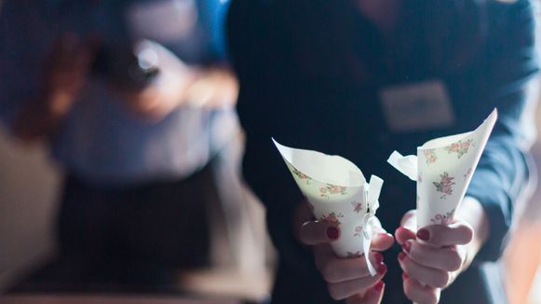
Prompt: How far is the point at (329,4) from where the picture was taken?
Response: ~112.8 cm

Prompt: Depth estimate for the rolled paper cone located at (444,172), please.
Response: ~99.3 cm

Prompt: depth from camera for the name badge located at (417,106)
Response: ~112.8 cm

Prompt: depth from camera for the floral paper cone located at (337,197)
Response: ~99.1 cm

